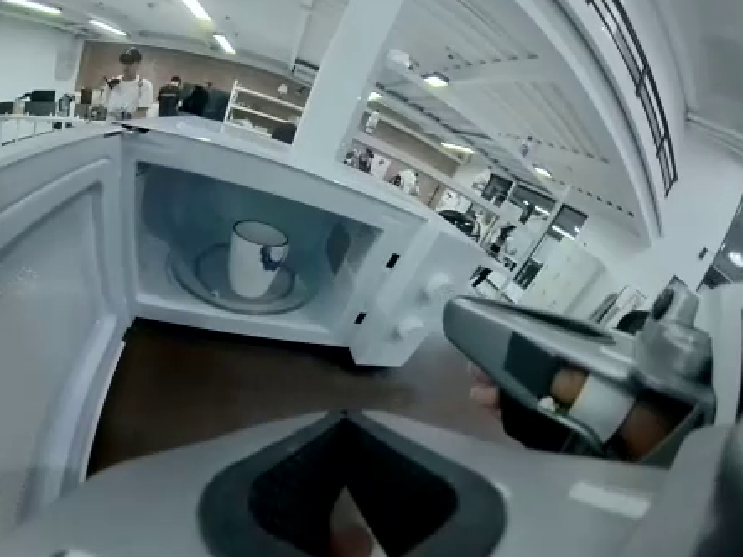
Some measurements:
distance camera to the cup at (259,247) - 0.291 metres
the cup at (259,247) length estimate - 0.103 metres
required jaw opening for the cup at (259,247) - 0.066 metres
